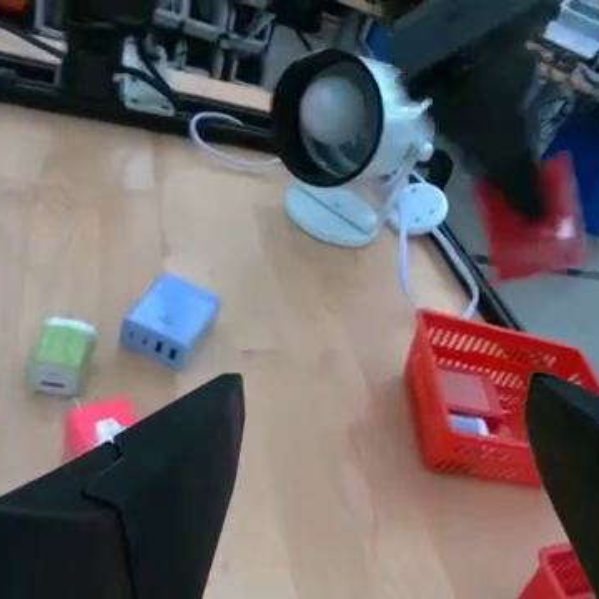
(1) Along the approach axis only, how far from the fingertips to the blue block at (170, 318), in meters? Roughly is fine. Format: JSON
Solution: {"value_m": 0.22}
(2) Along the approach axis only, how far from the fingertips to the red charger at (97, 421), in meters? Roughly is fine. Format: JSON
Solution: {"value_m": 0.13}
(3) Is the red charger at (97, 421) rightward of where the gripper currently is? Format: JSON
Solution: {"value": false}
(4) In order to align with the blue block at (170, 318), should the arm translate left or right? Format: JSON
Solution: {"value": "left"}
